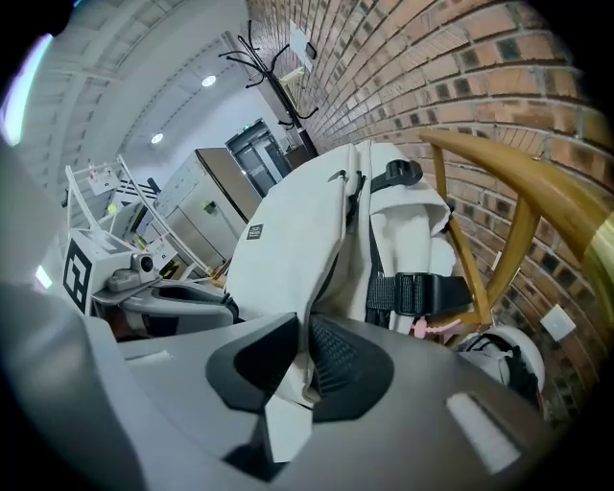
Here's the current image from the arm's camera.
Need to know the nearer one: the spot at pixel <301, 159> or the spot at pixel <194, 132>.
the spot at pixel <301, 159>
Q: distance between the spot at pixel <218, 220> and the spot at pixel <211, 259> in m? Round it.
approximately 0.9 metres
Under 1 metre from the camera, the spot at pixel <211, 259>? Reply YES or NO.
NO
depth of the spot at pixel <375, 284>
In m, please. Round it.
approximately 0.1 metres
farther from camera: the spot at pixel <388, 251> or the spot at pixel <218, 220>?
the spot at pixel <218, 220>
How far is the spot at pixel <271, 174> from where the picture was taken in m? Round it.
approximately 4.8 metres
